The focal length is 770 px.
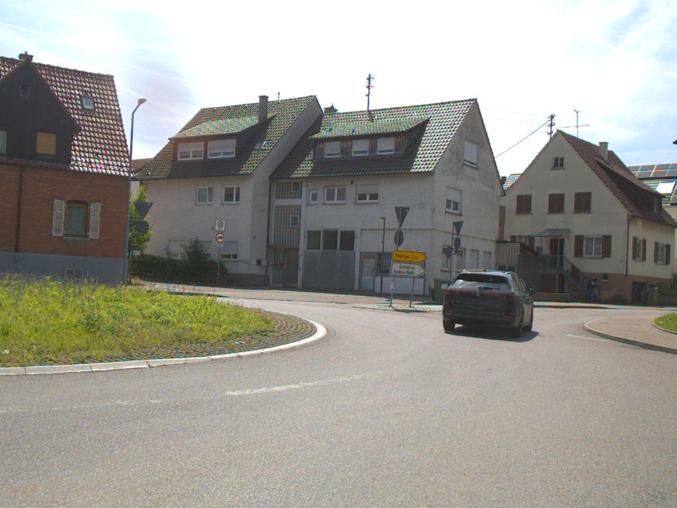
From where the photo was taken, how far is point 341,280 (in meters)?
43.1

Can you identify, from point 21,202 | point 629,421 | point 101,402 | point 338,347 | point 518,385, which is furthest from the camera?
point 21,202

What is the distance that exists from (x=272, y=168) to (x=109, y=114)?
12.3 m

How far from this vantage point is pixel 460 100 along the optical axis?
1756 inches

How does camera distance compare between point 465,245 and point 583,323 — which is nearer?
point 583,323

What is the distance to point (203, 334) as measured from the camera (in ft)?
39.2

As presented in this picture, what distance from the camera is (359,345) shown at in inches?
519

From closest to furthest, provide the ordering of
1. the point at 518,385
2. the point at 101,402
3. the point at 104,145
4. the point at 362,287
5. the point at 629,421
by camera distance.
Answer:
the point at 101,402
the point at 629,421
the point at 518,385
the point at 104,145
the point at 362,287

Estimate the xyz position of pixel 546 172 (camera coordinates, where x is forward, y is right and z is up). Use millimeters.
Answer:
(51451, 13683, 5143)

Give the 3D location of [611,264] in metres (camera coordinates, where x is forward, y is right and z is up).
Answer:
(48.40, 16.88, -0.63)

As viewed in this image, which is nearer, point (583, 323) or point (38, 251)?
point (583, 323)

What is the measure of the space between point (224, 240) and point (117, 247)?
31.4 feet

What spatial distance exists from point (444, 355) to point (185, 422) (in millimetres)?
6497

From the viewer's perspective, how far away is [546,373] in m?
11.5

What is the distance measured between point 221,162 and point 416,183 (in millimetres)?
12730

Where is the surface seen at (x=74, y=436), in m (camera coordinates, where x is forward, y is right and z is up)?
(6.17, -2.16, -1.42)

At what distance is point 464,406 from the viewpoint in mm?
8330

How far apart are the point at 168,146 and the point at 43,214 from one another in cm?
2010

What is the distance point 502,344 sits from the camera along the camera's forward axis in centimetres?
1530

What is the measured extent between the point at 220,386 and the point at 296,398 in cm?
104

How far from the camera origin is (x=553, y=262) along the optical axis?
1973 inches

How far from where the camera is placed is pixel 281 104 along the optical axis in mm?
50155

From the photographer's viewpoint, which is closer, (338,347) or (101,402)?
(101,402)
